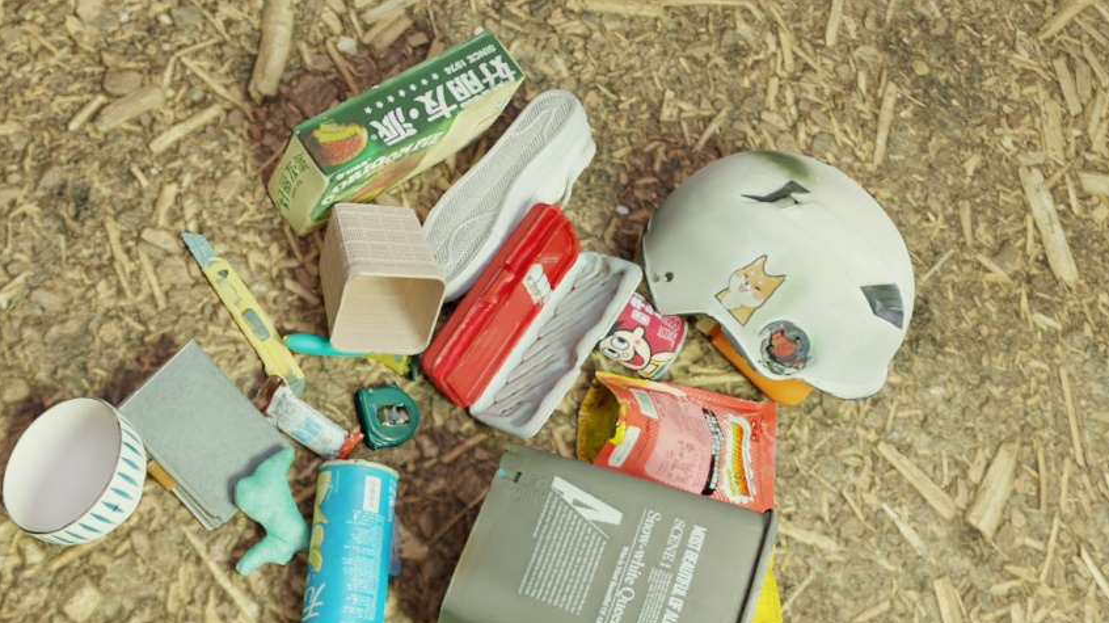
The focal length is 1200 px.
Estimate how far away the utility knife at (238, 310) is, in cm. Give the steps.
Edges: (197, 234), (298, 395)
Physical size across the view ≈ 16.9 cm
Size in pixels = √((298 - 197)² + (395 - 234)²) = 190 px
Distance = focal length · physical size / size in pixels = 1200 · 16.9 / 190 = 106.7 cm
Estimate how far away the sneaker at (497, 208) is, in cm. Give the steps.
Edges: (585, 111), (439, 266)
Physical size across the view ≈ 20.4 cm
Size in pixels = √((585 - 439)² + (266 - 111)²) = 213 px
Distance = focal length · physical size / size in pixels = 1200 · 20.4 / 213 = 114.9 cm
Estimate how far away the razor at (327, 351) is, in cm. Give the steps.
Edges: (283, 338), (419, 369)
Physical size across the view ≈ 12.5 cm
Size in pixels = √((419 - 283)² + (369 - 338)²) = 139 px
Distance = focal length · physical size / size in pixels = 1200 · 12.5 / 139 = 107.9 cm
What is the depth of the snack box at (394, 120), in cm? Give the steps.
Edges: (270, 198), (519, 65)
Physical size across the view ≈ 26.2 cm
Size in pixels = √((519 - 270)² + (198 - 65)²) = 282 px
Distance = focal length · physical size / size in pixels = 1200 · 26.2 / 282 = 111.5 cm
